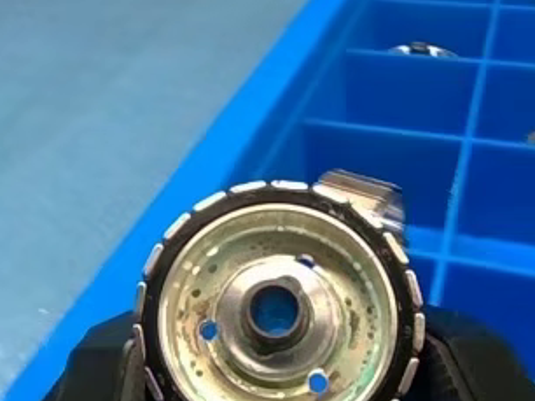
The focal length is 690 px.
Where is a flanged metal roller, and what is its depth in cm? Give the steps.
Position in the image: (278, 333)
Endpoints: (135, 343), (421, 305)
Apparent size = sqrt((421 - 135)**2 + (343 - 305)**2) = 289 px
True size ~ 3.7 cm
Distance from the camera = focal length * true size / apparent size = 690 * 3.7 / 289 = 8.8 cm
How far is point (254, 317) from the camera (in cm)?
9.2
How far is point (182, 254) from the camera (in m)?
0.10
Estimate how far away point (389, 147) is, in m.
0.21
